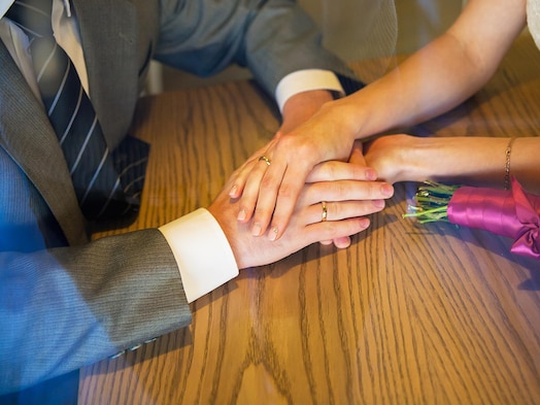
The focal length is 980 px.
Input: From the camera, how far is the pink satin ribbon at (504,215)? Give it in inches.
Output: about 40.3 in
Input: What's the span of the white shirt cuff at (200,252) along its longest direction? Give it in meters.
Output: about 0.086 m
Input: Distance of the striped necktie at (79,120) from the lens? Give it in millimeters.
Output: about 1172 mm
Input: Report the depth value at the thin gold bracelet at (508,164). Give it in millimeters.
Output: about 1114 mm
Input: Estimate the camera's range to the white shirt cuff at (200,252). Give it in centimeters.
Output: about 106.2 cm
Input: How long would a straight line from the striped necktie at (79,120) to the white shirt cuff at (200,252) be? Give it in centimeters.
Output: about 24.5 cm
